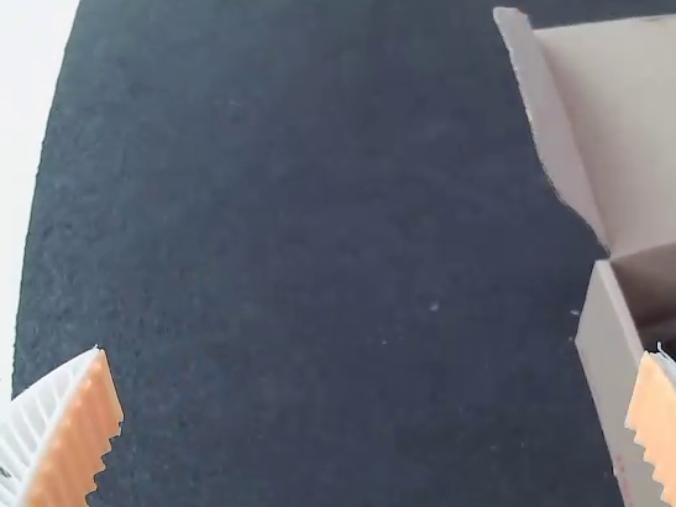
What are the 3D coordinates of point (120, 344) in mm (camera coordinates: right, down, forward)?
(-138, 57, 407)

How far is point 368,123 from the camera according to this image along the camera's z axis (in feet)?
1.55

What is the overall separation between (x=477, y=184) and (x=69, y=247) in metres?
0.29

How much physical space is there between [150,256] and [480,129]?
9.41 inches

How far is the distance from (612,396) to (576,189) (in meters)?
0.11

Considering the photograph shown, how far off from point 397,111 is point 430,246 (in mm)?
117

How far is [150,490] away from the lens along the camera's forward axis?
13.83 inches

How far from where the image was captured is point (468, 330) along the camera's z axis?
1.225 ft

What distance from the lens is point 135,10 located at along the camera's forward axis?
61.9cm

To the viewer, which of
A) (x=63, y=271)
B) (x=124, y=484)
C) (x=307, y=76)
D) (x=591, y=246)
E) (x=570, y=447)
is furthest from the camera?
(x=307, y=76)

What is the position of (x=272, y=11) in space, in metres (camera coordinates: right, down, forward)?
(-0.060, -0.214, 0.570)

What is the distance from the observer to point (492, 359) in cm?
36.1

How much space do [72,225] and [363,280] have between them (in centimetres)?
22.7

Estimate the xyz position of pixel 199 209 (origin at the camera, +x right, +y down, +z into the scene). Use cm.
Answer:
(-9.4, -3.0, 45.5)

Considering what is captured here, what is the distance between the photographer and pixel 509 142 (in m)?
0.44

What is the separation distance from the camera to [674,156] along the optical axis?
0.962 feet

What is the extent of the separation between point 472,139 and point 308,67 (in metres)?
0.15

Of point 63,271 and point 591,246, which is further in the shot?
point 63,271

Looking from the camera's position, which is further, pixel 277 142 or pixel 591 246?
pixel 277 142

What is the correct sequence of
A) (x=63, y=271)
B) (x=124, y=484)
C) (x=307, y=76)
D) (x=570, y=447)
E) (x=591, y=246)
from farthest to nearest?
(x=307, y=76) > (x=63, y=271) > (x=591, y=246) > (x=124, y=484) > (x=570, y=447)

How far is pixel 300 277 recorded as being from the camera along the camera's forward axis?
0.41m

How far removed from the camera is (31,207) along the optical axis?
0.49 meters

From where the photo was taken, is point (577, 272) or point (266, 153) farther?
point (266, 153)
